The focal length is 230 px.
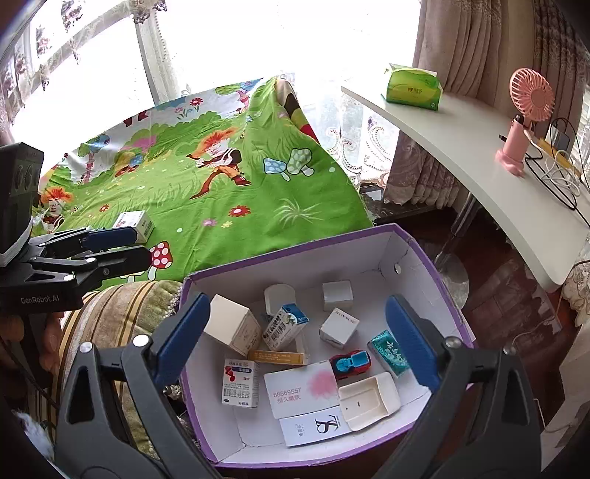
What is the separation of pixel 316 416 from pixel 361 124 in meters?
0.87

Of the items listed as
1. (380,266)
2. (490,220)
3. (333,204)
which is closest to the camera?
(333,204)

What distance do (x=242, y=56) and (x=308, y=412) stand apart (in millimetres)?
873

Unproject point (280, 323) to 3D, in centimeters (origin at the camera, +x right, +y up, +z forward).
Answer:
(-2.4, -12.3, 27.8)

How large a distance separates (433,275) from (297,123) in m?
0.34

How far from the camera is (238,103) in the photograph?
1.922ft

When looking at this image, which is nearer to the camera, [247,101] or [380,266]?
[380,266]

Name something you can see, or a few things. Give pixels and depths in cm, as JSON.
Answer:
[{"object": "purple-rimmed box", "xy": [421, 256], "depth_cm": 26.4}, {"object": "teal packet", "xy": [389, 354], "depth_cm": 25.6}]

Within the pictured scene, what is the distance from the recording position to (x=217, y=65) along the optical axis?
56.1cm

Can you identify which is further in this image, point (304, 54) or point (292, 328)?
point (304, 54)

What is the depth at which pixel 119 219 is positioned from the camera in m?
0.31

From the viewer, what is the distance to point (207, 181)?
0.42 metres

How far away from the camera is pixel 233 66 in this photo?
1.893 ft

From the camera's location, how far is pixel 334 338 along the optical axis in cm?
27.2

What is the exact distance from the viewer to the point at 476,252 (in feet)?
3.20

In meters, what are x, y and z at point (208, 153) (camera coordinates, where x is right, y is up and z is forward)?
(-0.222, 0.186, 0.508)

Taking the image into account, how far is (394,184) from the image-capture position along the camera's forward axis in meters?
0.98

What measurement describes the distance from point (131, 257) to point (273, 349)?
22.8cm
